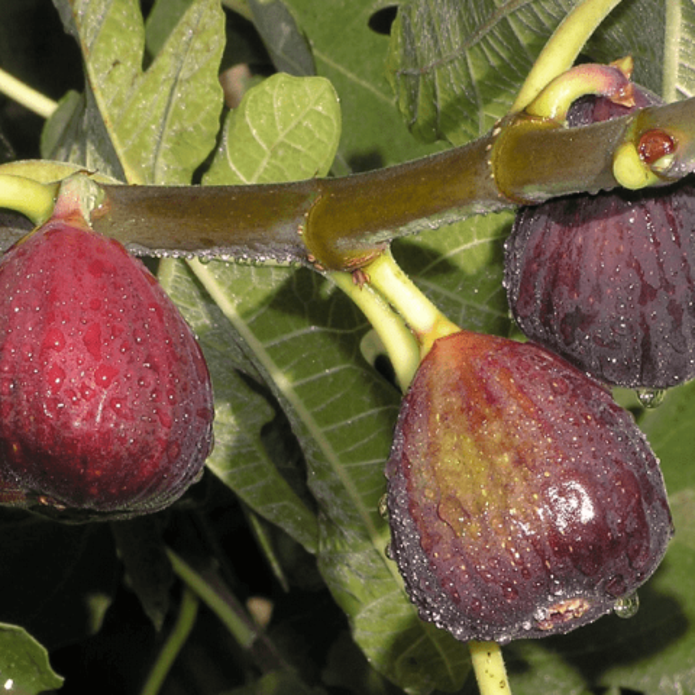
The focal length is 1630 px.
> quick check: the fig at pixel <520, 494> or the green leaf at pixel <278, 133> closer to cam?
fig
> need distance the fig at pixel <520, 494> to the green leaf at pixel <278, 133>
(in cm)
11
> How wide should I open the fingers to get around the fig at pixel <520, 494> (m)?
0.05
